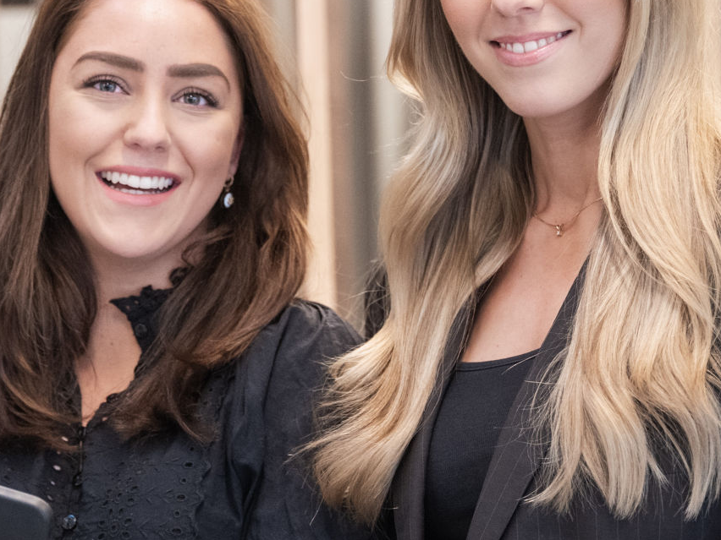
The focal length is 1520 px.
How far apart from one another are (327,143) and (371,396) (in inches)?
37.7

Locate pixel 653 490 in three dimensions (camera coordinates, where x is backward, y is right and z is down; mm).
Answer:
(-1379, 257, 194)

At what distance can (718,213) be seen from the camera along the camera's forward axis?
4.61ft

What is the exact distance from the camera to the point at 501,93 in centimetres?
151

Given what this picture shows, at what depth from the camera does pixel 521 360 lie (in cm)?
151

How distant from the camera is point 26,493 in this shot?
1441 mm

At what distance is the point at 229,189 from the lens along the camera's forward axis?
1.77 m

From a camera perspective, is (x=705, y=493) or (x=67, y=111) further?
(x=67, y=111)

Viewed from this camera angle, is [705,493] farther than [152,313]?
No

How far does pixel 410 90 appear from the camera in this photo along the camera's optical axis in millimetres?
1706

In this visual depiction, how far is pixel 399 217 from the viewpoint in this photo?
170 centimetres

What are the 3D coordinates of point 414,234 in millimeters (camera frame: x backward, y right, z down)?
(-1677, 58, -39)

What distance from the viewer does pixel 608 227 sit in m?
1.48

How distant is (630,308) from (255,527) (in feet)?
1.44

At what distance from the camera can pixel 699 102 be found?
1.47m

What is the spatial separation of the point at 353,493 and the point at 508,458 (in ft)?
0.58

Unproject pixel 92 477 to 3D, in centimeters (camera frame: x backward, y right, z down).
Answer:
(-158, -28, 22)

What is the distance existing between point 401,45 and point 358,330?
1.14ft

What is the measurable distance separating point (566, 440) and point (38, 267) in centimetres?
65

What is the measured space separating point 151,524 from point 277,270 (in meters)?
0.34

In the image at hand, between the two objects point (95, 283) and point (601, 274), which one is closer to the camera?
point (601, 274)
